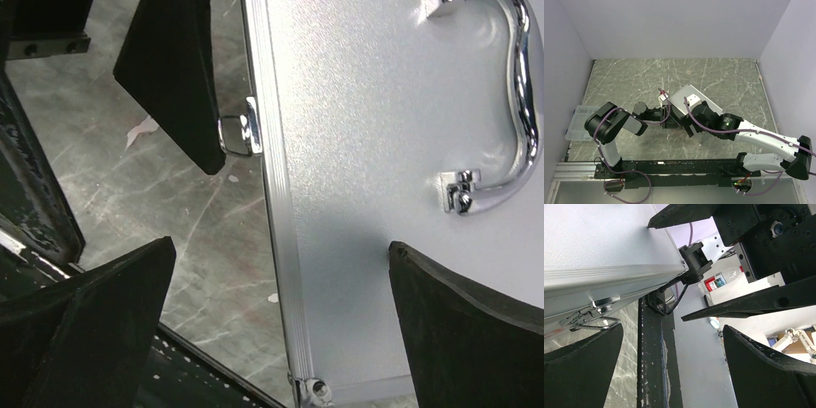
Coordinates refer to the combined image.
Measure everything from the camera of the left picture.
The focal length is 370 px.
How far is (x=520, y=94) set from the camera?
0.143 meters

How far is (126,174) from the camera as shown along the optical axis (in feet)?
1.005

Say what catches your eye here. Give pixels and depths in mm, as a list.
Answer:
- boxy silver metal case (401,127): 150 mm

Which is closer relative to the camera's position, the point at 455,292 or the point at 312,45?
the point at 455,292

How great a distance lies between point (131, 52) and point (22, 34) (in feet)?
0.146

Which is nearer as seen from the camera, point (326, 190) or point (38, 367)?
point (38, 367)

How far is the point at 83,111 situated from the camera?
303 millimetres

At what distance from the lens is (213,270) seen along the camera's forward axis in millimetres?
312

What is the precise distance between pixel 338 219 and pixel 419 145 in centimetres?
4.6

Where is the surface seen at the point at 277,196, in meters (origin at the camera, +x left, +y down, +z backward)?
(-0.002, -0.003, -0.149)

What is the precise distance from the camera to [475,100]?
0.148 m

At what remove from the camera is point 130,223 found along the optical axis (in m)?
0.309

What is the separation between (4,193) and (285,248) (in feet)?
0.315

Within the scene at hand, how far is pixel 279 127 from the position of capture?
0.475 feet

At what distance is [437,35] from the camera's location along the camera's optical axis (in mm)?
146

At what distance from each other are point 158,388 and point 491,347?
31.1 cm

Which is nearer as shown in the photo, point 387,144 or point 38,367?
point 38,367

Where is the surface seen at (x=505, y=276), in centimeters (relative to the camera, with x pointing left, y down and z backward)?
(-10.0, 3.1, -15.2)
